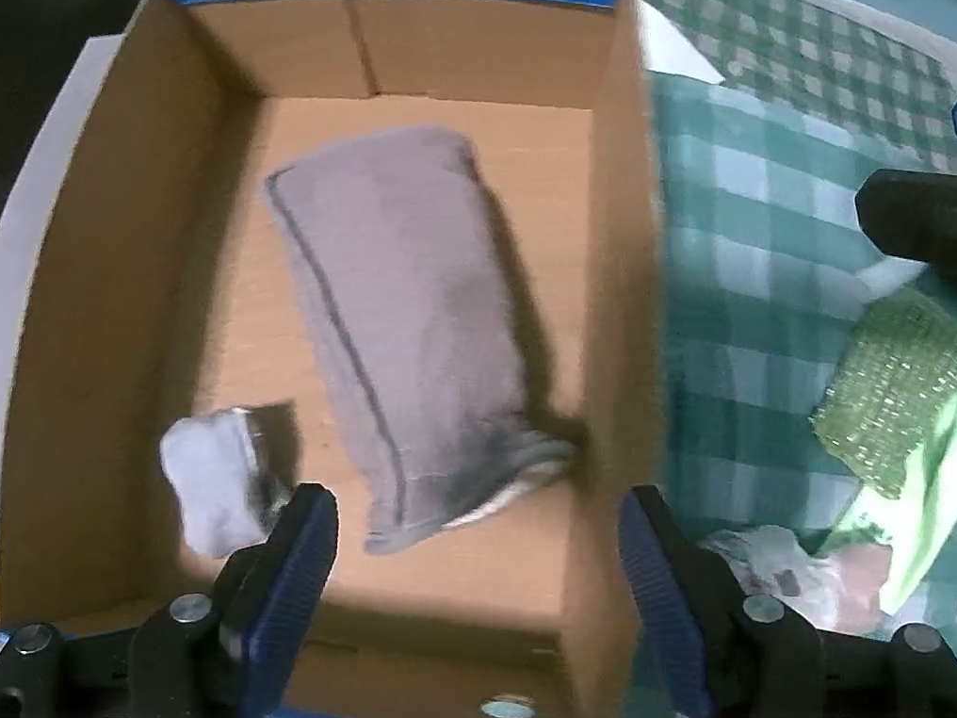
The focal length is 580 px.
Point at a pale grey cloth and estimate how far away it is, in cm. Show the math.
Position in the image: (401, 289)
Edge pixels: (318, 360), (512, 305)
Span in the image = sqrt((512 - 318)^2 + (360 - 305)^2) = 202 px
Physical span ≈ 8.6 cm
Depth = focal length * physical span / span in the image = 580 * 8.6 / 202 = 24.7 cm
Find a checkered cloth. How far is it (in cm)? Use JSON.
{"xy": [768, 251], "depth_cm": 29.1}
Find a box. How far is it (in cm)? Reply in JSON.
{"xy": [155, 293], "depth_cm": 26.9}
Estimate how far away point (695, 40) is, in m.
0.699
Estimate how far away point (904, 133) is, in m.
0.681
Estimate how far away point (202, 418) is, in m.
0.237
